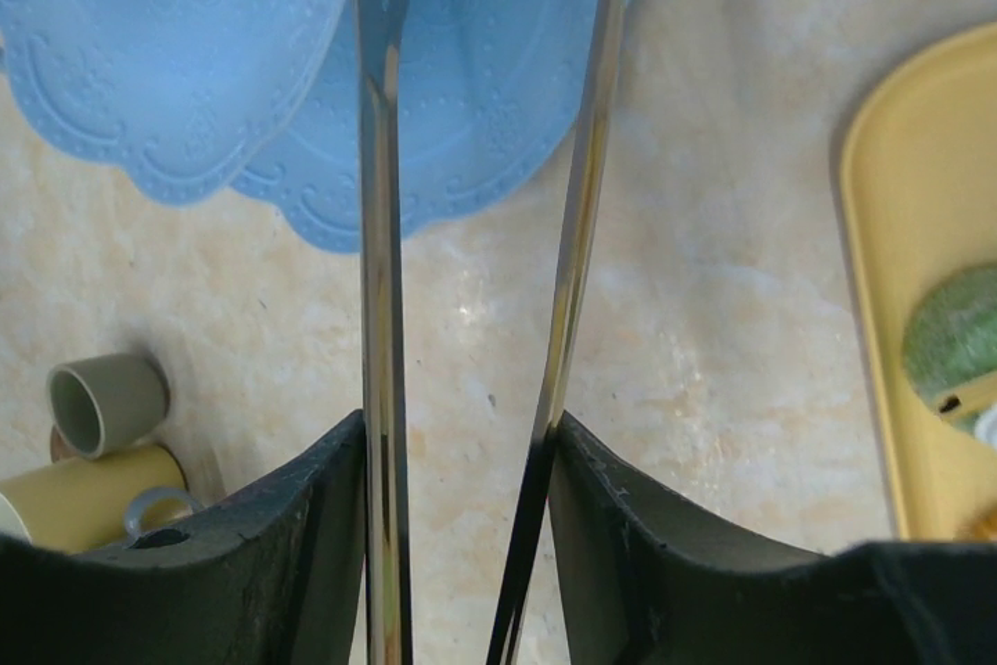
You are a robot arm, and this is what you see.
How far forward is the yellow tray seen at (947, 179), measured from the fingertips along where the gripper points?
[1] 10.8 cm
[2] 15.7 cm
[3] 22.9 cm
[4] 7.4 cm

4

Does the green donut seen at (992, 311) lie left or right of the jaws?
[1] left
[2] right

2

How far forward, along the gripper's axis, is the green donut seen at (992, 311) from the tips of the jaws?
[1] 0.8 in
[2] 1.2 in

2

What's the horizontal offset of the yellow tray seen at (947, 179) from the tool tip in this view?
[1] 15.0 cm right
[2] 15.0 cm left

1

